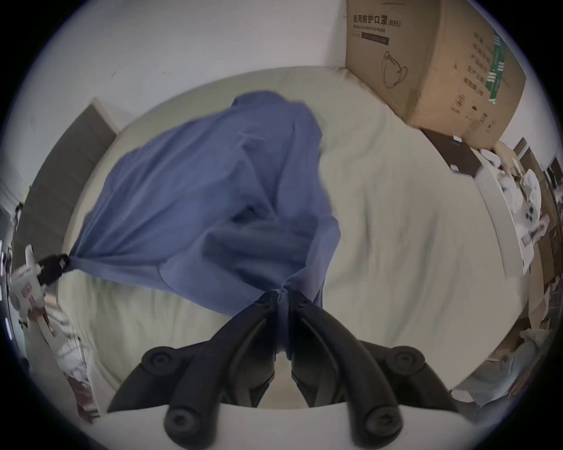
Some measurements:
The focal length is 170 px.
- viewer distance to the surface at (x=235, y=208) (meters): 0.221
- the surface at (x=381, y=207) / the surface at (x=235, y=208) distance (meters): 0.208
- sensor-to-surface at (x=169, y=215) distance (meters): 0.230
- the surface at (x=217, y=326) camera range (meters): 0.168
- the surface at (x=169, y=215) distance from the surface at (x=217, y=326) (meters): 0.182
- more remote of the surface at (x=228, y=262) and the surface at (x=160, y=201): surface at (x=160, y=201)
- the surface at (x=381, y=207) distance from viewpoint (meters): 0.211
